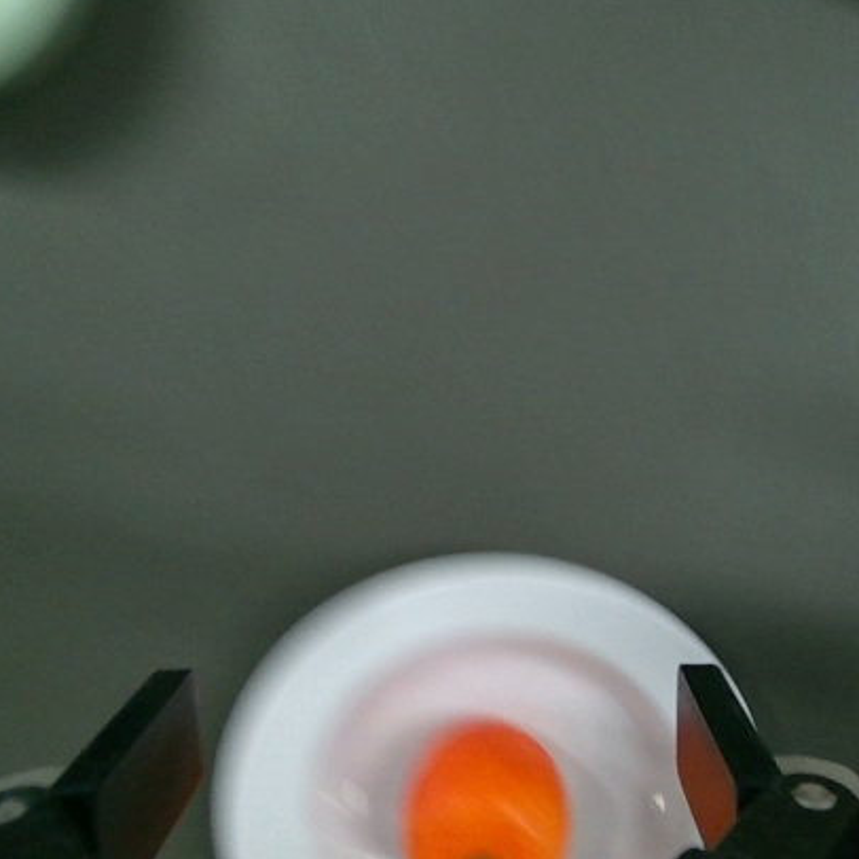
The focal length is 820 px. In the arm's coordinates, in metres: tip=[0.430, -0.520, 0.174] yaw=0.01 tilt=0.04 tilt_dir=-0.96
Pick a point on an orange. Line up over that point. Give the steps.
Orange: pixel (487, 815)
Spot straight below the gripper: (459, 506)
Gap right in the picture ≈ 0.009 m
Gap up in the picture ≈ -0.115 m
Picture right, in the arm's axes = (cos(yaw), sin(yaw)) = (cos(0.01), sin(0.01)) = (1.000, 0.010)
Picture up, in the arm's axes = (-sin(yaw), cos(yaw)) = (-0.010, 1.000)
Move = gap right × picture right + gap up × picture up = 0.009 × (1.000, 0.010) + (-0.115) × (-0.010, 1.000) = (0.010, -0.115) m
Goal = tip + move = (0.430, -0.520) + (0.010, -0.115) = (0.440, -0.635) m
Length of the move = √(0.010² + (-0.115)²) = 0.115 m
Lined up already (within 0.02 m)? 0.115 ≥ 0.02, so no
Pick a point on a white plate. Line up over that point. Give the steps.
White plate: pixel (297, 743)
Spot straight below the gripper: (459, 506)
Gap right in the picture ≈ -0.070 m
Gap up in the picture ≈ -0.095 m
Picture right, in the arm's axes = (cos(yaw), sin(yaw)) = (cos(0.01), sin(0.01)) = (1.000, 0.010)
Picture up, in the arm's axes = (-sin(yaw), cos(yaw)) = (-0.010, 1.000)
Move = gap right × picture right + gap up × picture up = -0.070 × (1.000, 0.010) + (-0.095) × (-0.010, 1.000) = (-0.069, -0.096) m
Goal = tip + move = (0.430, -0.520) + (-0.069, -0.096) = (0.361, -0.616) m
Length of the move = √((-0.069)² + (-0.096)²) = 0.118 m
Lined up already (within 0.02 m)? 0.118 ≥ 0.02, so no
